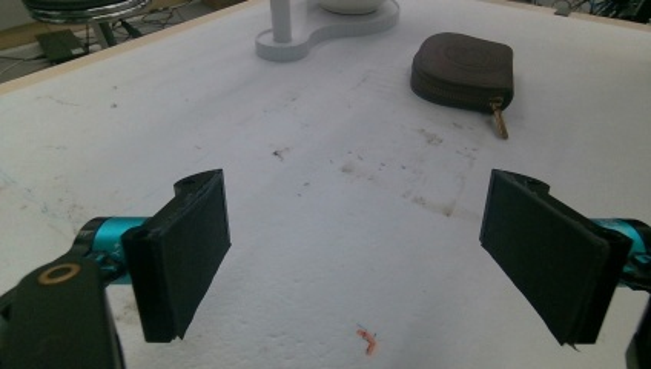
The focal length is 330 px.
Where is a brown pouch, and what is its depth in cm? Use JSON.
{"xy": [462, 69], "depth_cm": 28.3}
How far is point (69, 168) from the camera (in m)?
0.219
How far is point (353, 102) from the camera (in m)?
0.289
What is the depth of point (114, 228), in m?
0.079
